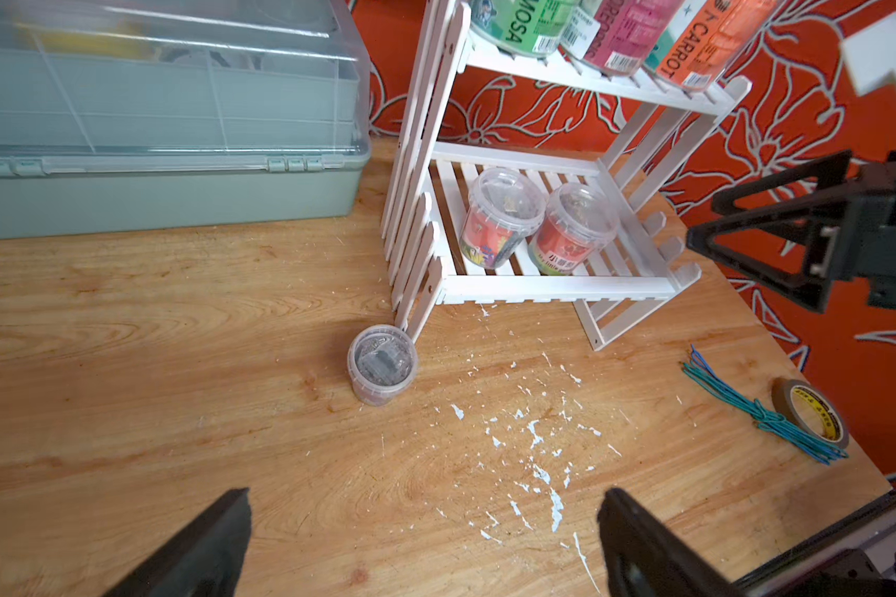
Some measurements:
Looking through the camera, the container seen at 504,219 is about 29.5 cm away.
To center the green jar on the tool axis, the gripper moves 7.1 cm to the right and 14.0 cm up.
The end effector points straight at the container seen at 504,219 after shifting 7.0 cm to the right and 1.4 cm up.
In this image, the depth of the green jar is roughly 24.8 cm.
